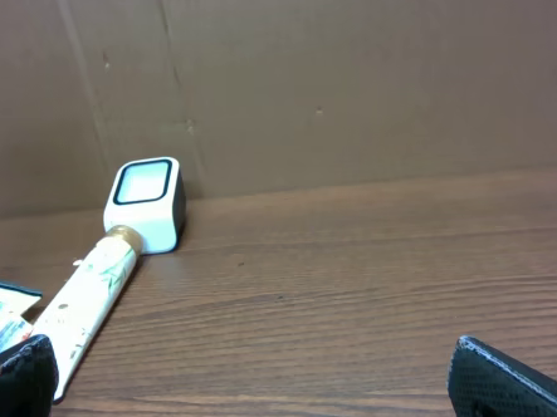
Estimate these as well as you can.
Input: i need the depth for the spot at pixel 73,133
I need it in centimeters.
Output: 62.5 centimeters.
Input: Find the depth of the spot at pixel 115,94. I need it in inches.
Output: 23.5 inches.
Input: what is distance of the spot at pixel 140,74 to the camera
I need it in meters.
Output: 0.581 meters.
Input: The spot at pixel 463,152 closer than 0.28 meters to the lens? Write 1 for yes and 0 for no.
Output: 0
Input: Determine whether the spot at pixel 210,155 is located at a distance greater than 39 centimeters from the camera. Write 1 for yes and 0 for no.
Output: 1
